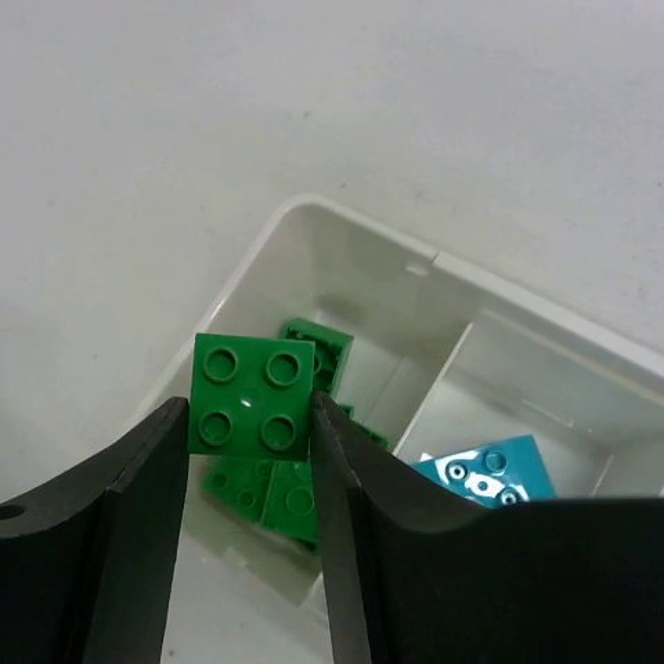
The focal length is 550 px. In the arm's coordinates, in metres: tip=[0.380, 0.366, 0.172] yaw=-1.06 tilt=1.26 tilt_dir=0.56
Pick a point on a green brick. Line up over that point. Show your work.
Green brick: pixel (235, 480)
Where the gripper would land: (249, 406)
Gap right in the picture ~ -0.031 m
Gap up in the picture ~ -0.003 m
Picture right, in the arm's axes = (cos(yaw), sin(yaw)) = (cos(-1.06), sin(-1.06)) = (0.489, -0.872)
Picture up, in the arm's axes = (-sin(yaw), cos(yaw)) = (0.872, 0.489)
Move = gap right * picture right + gap up * picture up = -0.031 * (0.489, -0.872) + (-0.003) * (0.872, 0.489) = (-0.018, 0.026) m
New position = tip + move = (0.380, 0.366) + (-0.018, 0.026) = (0.362, 0.392) m
Distance to move = sqrt((-0.018)**2 + 0.026**2) = 0.032 m
Lined up to begin with (within 0.02 m)? 0.032 >= 0.02, so no
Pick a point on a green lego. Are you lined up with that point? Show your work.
Green lego: pixel (252, 383)
Where the gripper would land: (249, 406)
Gap right in the picture ~ 0.003 m
Gap up in the picture ~ 0.003 m
Picture right, in the arm's axes = (cos(yaw), sin(yaw)) = (cos(-1.06), sin(-1.06)) = (0.489, -0.872)
Picture up, in the arm's axes = (-sin(yaw), cos(yaw)) = (0.872, 0.489)
Move = gap right * picture right + gap up * picture up = 0.003 * (0.489, -0.872) + 0.003 * (0.872, 0.489) = (0.004, -0.001) m
New position = tip + move = (0.380, 0.366) + (0.004, -0.001) = (0.384, 0.365) m
Distance to move = sqrt(0.004**2 + (-0.001)**2) = 0.004 m
Lined up (within 0.02 m)? 0.004 < 0.02, so yes
